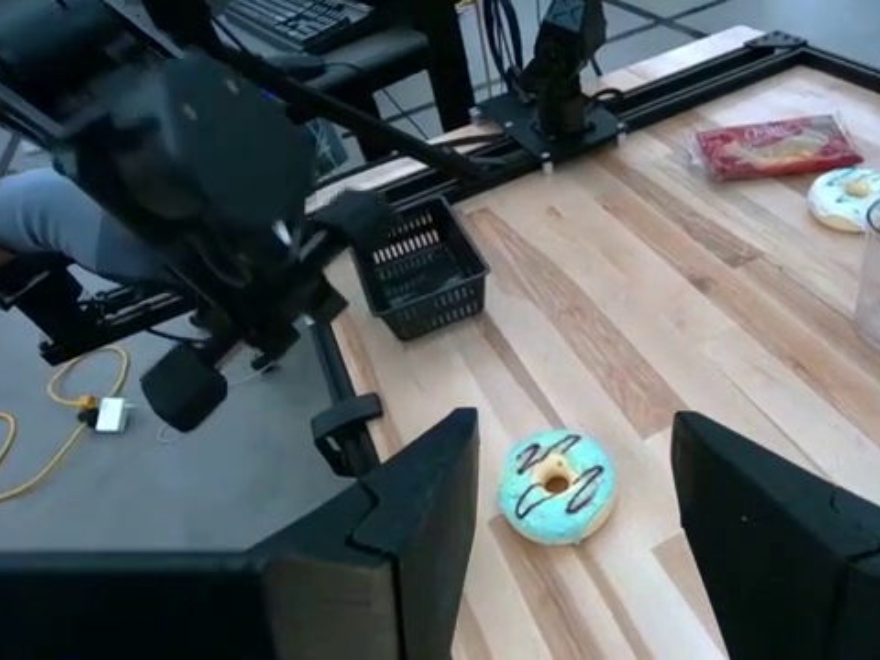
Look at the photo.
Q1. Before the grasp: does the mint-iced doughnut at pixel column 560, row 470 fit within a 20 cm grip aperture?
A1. yes

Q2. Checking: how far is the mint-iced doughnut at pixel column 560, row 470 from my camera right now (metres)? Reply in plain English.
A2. The distance from the camera to the mint-iced doughnut at pixel column 560, row 470 is 0.413 m.

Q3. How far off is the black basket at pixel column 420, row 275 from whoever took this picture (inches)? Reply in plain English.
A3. Relative to the camera, the black basket at pixel column 420, row 275 sits at a depth of 24.9 in.

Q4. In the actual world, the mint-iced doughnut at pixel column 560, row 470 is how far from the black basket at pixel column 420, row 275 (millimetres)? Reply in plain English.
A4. The distance of the mint-iced doughnut at pixel column 560, row 470 from the black basket at pixel column 420, row 275 is about 300 mm.

